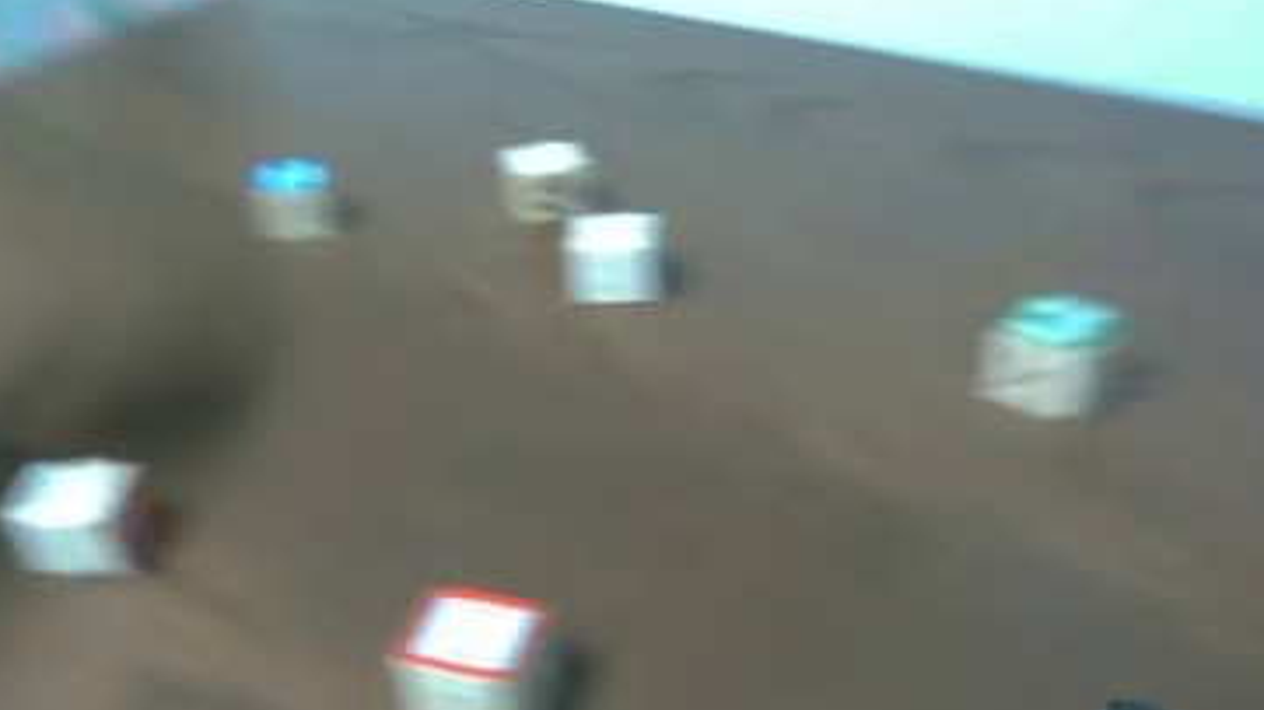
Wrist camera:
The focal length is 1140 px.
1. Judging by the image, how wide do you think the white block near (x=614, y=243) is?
Approx. 4.0 centimetres.
